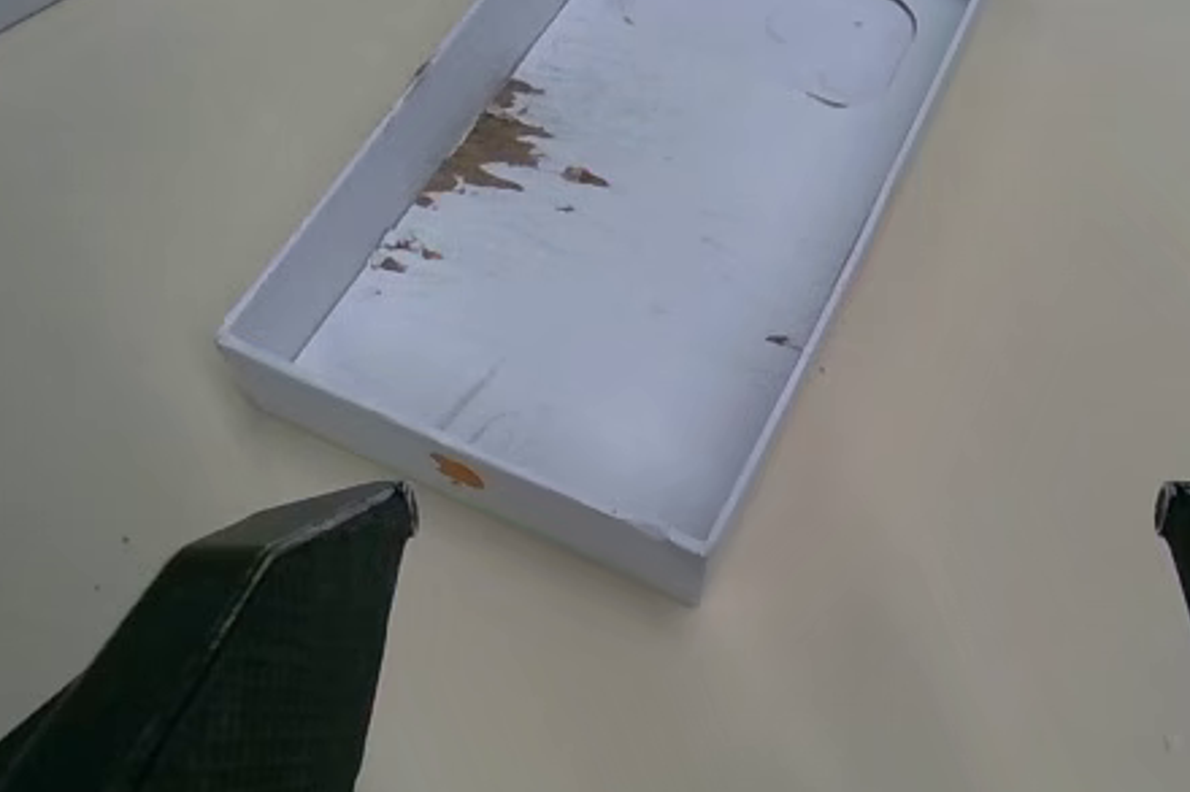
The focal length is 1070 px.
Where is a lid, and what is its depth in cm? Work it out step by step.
Pixel: (626, 182)
Edge pixels: (424, 68), (852, 270)
Apparent size = √((852 - 424)² + (270 - 68)²) = 473 px
True size ≈ 9.9 cm
Depth = focal length · true size / apparent size = 1070 · 9.9 / 473 = 22.4 cm
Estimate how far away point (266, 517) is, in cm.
8.4
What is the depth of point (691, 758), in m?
0.18
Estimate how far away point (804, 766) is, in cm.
18.3
